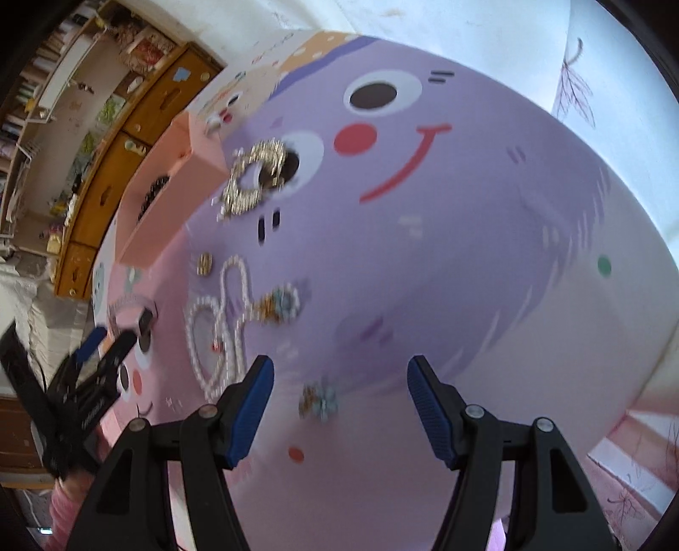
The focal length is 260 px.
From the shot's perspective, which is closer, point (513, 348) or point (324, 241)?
point (513, 348)

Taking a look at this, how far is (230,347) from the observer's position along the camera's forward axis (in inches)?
7.00

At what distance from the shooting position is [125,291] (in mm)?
286

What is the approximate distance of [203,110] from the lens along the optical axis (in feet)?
0.927

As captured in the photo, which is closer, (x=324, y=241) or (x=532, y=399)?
(x=532, y=399)

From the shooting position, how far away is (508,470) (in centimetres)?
9.8

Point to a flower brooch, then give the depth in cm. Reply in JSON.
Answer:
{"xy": [280, 305], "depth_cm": 15.3}

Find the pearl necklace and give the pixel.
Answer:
(221,322)

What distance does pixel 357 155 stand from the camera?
0.163m

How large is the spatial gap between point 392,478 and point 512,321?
113 mm

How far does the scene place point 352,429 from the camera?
5.45 inches

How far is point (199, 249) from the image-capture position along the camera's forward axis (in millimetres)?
214

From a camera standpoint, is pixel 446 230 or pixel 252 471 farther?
pixel 252 471

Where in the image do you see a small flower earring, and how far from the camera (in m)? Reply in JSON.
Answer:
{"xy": [319, 401], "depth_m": 0.149}

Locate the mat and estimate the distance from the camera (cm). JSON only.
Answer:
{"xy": [467, 254], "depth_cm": 12.8}

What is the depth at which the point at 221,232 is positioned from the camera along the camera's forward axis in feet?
0.670

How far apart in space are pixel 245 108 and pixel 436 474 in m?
0.377

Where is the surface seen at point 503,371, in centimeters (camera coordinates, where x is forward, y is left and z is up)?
(11.2, -8.5, -4.2)

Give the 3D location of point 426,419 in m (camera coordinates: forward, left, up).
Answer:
(0.083, -0.031, -0.047)

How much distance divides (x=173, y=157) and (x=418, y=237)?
330mm

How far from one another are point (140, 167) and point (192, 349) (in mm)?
260
